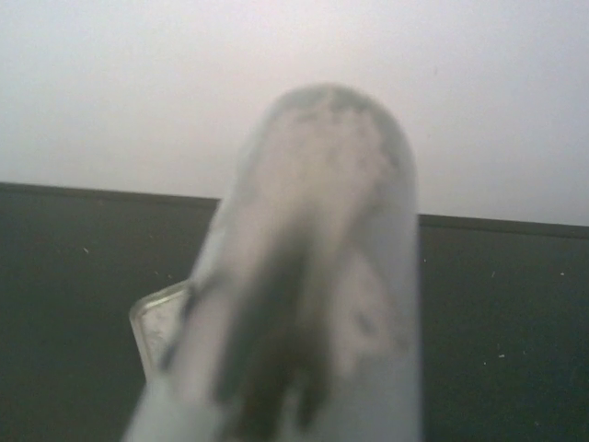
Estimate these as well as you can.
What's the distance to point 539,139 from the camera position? It's roughly 45.0 cm from the lens.
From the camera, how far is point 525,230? Approximately 50.8 cm.
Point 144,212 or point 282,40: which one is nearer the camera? The nearer one is point 282,40.
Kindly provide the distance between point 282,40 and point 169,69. Looks like 14.3 cm.
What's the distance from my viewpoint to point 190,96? That's 48.6 cm.
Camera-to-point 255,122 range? 49.8 cm from the camera.
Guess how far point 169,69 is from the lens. Maybe 46.6 cm.
